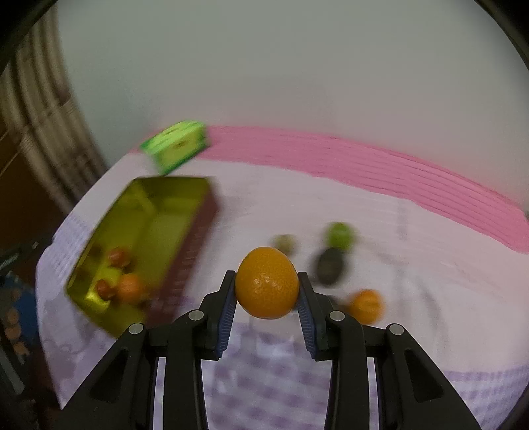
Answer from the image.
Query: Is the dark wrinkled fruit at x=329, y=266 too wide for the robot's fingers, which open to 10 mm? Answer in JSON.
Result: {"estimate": true}
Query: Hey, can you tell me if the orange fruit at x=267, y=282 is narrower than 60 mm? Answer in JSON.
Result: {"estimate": true}
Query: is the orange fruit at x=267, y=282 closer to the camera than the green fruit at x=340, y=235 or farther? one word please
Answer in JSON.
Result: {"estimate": "closer"}
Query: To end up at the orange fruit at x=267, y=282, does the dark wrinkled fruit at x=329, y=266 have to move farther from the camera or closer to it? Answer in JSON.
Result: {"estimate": "closer"}
